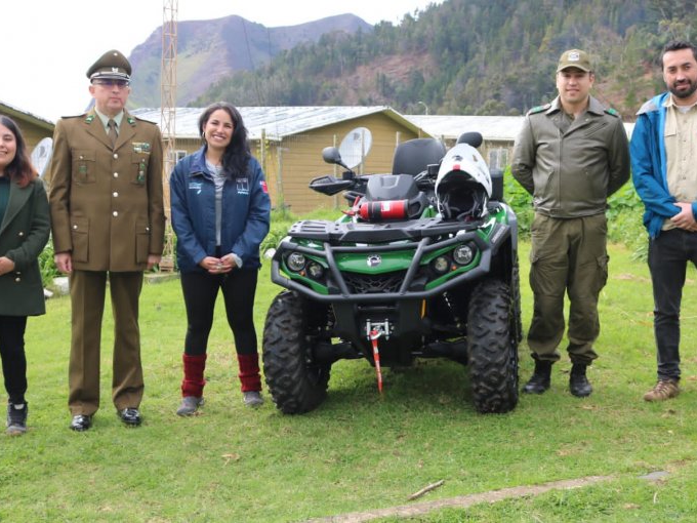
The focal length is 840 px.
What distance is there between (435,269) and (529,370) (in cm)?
175

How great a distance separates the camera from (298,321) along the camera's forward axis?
4.84 m

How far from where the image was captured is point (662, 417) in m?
4.63

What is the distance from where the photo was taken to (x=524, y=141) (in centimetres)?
528

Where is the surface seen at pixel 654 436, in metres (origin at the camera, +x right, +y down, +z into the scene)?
(1.59, 0.91, 4.34)

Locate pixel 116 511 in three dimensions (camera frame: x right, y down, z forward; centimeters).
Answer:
(-102, 110, 374)

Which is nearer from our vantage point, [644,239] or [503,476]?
[503,476]

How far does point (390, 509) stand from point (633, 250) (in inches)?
352

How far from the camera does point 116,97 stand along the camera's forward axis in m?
4.88

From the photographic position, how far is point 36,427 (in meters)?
4.96

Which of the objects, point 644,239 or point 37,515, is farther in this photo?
point 644,239

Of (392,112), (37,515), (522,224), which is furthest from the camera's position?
(392,112)

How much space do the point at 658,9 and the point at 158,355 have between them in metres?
67.2

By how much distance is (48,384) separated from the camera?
607 cm

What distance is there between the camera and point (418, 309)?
4533 millimetres

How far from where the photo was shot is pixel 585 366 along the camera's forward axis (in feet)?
17.4

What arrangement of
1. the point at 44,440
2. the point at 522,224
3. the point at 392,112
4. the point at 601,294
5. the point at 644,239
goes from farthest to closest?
the point at 392,112 > the point at 522,224 > the point at 644,239 > the point at 601,294 > the point at 44,440

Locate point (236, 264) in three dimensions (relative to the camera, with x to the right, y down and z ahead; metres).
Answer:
(-0.65, 0.01, 4.95)

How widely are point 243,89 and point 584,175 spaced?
190 feet

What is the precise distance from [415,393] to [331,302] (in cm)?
116

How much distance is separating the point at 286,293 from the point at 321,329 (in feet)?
1.13

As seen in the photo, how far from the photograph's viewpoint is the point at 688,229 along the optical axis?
469 centimetres
